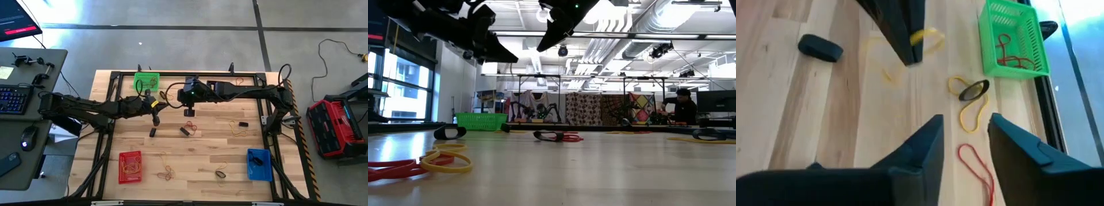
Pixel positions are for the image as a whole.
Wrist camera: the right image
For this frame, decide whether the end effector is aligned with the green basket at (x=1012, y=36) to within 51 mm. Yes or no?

No

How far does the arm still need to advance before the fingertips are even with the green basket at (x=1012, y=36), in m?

Roughly 0.367 m

